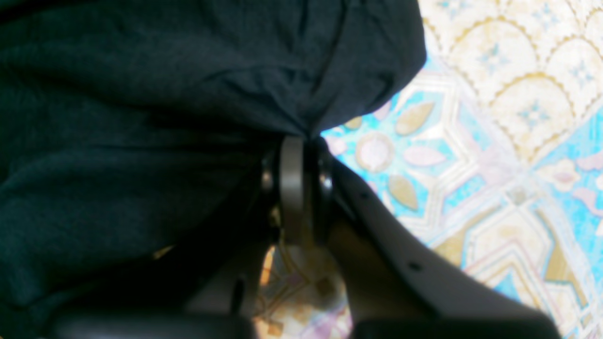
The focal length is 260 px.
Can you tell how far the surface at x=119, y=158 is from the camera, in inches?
Approx. 4.5 inches
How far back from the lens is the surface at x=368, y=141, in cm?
Approx. 11.6 centimetres
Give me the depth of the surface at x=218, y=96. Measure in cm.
Approx. 10.7 centimetres
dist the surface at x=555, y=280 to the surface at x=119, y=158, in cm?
Approx. 20.1 centimetres
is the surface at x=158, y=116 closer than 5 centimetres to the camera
Nope
